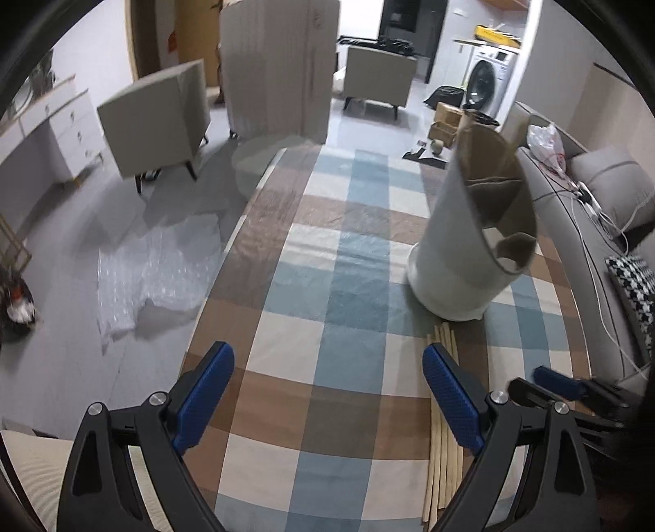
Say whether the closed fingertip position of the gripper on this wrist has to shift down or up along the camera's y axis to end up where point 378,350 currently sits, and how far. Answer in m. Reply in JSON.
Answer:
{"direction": "down", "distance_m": 0.034}

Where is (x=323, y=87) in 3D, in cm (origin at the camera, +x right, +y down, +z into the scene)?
(-1.4, -70.5, 73.3)

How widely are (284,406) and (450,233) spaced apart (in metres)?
0.202

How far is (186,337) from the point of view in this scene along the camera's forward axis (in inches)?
21.85

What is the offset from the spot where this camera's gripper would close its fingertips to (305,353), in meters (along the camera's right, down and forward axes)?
(-0.020, 0.034, 0.098)

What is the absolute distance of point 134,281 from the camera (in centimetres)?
60.5

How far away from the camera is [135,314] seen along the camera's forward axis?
555 millimetres

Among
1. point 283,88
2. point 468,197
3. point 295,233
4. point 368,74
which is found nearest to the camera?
point 468,197

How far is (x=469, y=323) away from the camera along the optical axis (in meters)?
0.257

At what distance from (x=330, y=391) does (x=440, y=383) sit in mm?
140

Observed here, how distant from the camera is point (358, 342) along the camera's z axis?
23.8cm

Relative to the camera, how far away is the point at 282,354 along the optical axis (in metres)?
0.225

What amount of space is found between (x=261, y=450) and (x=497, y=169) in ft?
1.089

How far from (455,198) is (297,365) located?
7.67 inches

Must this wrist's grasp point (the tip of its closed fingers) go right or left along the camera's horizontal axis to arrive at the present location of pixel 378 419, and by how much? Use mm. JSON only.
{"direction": "right", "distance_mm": 46}

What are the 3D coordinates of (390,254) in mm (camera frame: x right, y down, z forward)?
(78, -31, 301)

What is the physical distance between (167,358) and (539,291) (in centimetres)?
79.1

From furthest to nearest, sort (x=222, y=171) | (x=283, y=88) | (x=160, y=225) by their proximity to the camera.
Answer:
(x=222, y=171) > (x=160, y=225) > (x=283, y=88)

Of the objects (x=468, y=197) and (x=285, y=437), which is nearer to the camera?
(x=468, y=197)

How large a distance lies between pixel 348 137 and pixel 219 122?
0.806 m

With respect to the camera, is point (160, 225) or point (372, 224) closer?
point (372, 224)

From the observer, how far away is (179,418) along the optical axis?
0.196 ft

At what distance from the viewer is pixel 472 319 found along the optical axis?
261 mm

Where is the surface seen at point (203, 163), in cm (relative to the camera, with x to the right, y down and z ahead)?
(-56.1, -52.6, 96.4)

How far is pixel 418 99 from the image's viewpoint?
186.4cm

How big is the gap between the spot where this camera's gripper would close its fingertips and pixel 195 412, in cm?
7.7

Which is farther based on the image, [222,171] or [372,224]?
[222,171]
